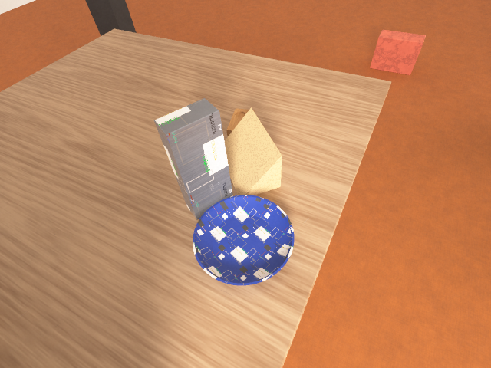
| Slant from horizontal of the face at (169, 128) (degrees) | 1 |
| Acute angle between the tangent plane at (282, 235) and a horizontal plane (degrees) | 30 |
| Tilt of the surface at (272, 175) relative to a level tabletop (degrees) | 90 |
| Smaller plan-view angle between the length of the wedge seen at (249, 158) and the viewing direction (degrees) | 15 |
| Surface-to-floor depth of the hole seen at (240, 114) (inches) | 0.2 |
